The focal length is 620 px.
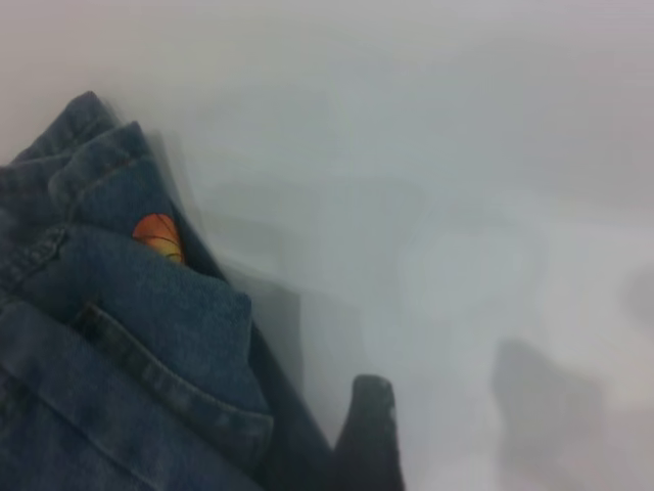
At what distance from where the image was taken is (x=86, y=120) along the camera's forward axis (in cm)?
34.0

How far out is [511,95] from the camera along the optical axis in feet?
0.861

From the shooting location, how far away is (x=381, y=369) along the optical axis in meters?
0.270

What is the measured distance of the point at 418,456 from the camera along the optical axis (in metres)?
0.260

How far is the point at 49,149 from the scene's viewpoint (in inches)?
13.44

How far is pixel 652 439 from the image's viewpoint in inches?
9.00

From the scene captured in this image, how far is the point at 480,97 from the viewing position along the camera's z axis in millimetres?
268

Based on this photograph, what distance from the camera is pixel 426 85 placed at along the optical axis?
278mm
